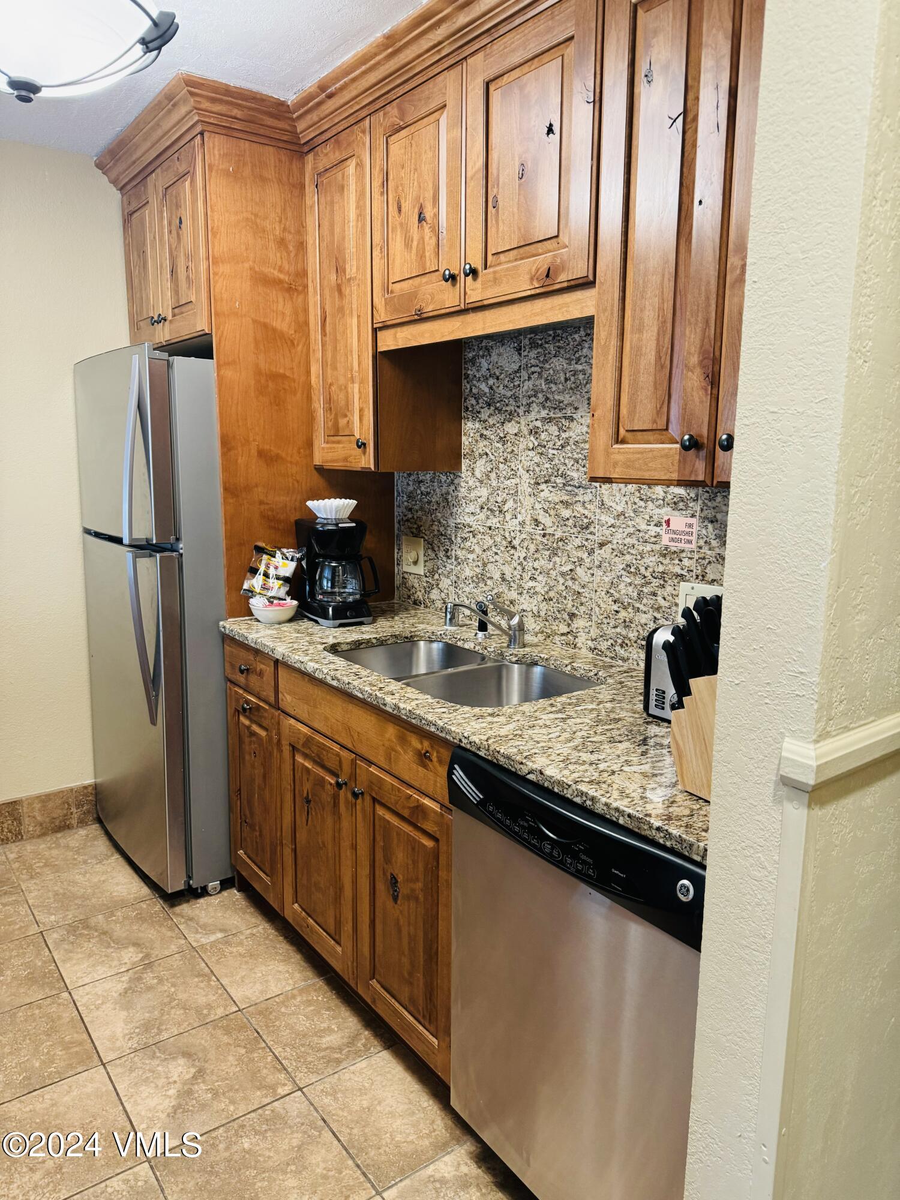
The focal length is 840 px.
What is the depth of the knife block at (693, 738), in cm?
130.8
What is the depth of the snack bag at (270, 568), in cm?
266.8
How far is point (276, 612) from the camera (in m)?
2.65
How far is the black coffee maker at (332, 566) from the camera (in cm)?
266.2
